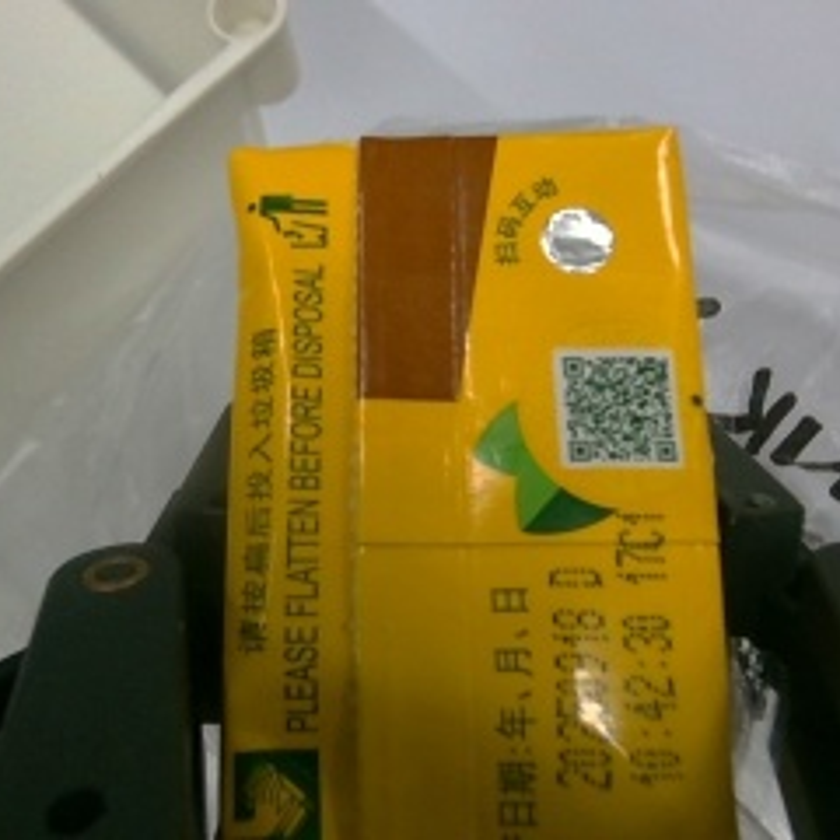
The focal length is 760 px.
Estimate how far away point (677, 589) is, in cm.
7.2
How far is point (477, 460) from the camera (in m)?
0.074
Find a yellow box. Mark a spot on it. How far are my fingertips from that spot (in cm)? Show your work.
Where the fingertips would meet: at (471, 477), depth ~ 11.2 cm
Yellow box: at (477, 642), depth ~ 7.1 cm
Forward = object depth - fingertip depth = 7.1 - 11.2 = -4.1 cm
Right of the fingertips ~ -0.3 cm
Down from the fingertips ~ 1.2 cm
Straight-line distance = sqrt(forward**2 + right**2 + down**2) = sqrt((-4.1)**2 + (-0.3)**2 + 1.2**2) = 4.3 cm
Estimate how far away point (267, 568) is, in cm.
7.4
